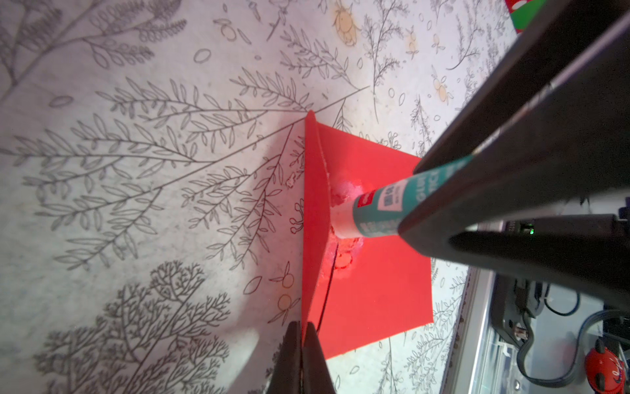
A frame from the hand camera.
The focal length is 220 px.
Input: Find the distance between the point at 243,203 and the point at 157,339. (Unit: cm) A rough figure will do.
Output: about 5 cm
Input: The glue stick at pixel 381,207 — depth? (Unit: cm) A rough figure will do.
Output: about 8 cm
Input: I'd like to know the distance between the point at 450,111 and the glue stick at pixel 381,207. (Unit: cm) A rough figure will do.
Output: about 16 cm
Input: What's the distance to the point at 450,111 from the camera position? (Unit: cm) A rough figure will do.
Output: about 19 cm
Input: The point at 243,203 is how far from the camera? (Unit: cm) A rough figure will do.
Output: about 9 cm
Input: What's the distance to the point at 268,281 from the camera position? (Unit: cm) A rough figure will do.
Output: about 10 cm
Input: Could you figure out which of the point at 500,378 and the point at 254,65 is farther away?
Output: the point at 500,378
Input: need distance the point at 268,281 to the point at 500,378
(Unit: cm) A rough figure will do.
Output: about 26 cm
